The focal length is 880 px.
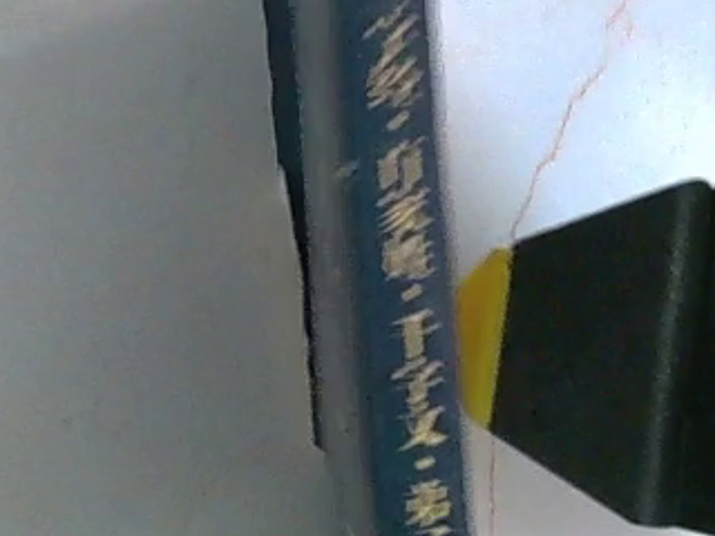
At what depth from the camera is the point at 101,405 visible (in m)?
0.180

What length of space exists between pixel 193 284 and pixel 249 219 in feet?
0.062

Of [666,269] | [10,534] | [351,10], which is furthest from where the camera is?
[10,534]

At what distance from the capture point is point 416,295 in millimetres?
69

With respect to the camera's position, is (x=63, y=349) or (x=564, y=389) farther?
(x=63, y=349)

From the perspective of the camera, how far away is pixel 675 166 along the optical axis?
0.262 metres

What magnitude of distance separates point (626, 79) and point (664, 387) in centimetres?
14.5

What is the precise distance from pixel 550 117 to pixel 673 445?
0.126 meters

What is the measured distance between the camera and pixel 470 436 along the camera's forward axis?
0.221 meters

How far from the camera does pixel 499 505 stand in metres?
0.225

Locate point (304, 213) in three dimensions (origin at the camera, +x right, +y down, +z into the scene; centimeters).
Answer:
(-1.1, -1.2, 19.8)

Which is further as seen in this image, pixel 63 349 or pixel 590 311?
pixel 63 349

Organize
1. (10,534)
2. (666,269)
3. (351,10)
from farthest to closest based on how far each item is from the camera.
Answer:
(10,534) → (666,269) → (351,10)

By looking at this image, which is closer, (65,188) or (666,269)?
(666,269)

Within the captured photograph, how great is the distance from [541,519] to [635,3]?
6.03 inches

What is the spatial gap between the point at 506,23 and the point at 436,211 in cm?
18.0

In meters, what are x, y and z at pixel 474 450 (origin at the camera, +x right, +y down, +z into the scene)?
(0.030, 0.047, 0.222)

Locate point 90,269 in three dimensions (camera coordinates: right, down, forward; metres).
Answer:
(-0.052, 0.000, 0.181)

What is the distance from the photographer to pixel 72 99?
0.181 metres

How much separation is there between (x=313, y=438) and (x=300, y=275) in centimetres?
3.7

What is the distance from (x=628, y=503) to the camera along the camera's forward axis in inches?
5.27

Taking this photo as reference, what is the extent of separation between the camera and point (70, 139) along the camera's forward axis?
0.592 ft

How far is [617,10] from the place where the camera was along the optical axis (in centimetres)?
25.3
